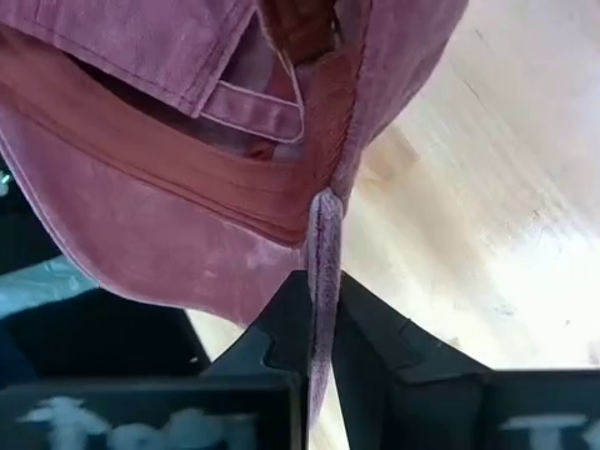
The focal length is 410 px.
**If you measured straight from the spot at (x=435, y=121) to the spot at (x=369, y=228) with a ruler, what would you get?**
7.4 centimetres

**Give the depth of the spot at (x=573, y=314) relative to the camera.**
19.3 centimetres

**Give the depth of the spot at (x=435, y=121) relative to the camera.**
22.1 centimetres

